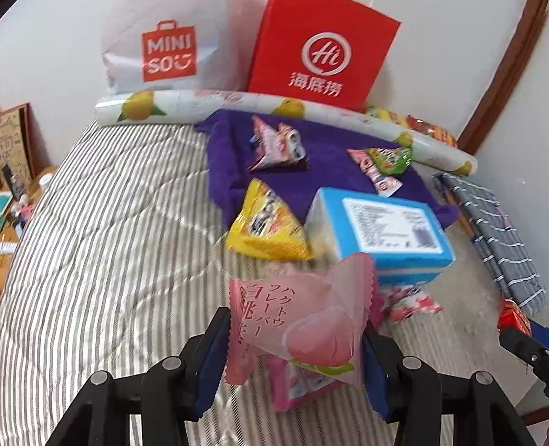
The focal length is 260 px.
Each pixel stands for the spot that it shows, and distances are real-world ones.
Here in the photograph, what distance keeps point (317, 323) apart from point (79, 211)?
0.292 meters

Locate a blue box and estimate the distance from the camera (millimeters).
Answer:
(384,229), 234 millimeters

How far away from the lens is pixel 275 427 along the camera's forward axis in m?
0.149

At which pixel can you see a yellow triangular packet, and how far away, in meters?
(268, 224), 0.228 meters

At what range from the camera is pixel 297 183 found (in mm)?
341

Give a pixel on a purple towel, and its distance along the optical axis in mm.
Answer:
[232, 152], 304 mm

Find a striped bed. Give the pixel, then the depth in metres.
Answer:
[97, 257], 0.210 metres

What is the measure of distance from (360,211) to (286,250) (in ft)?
0.279

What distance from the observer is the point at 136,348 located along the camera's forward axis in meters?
0.166

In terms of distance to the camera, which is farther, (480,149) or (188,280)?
(480,149)

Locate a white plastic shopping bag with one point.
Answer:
(160, 26)

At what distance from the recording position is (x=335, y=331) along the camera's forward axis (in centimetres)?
8.5

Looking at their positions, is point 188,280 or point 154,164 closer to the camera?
point 188,280

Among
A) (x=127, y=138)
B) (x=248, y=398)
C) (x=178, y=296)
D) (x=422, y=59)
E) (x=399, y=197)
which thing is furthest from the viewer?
(x=422, y=59)

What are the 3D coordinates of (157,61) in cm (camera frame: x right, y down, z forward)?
(-18.6, -25.8, 32.0)

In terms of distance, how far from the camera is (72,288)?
18.1 cm

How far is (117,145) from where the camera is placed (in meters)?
0.327

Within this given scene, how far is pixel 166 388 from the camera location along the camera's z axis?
0.059 m

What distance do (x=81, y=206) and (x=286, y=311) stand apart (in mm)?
284

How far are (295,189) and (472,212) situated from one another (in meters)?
0.338

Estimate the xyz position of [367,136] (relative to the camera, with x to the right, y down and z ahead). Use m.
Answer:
(0.170, -0.166, 0.445)

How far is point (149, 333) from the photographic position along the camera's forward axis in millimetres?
178

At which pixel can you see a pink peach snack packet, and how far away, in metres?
[299,325], 0.088 metres
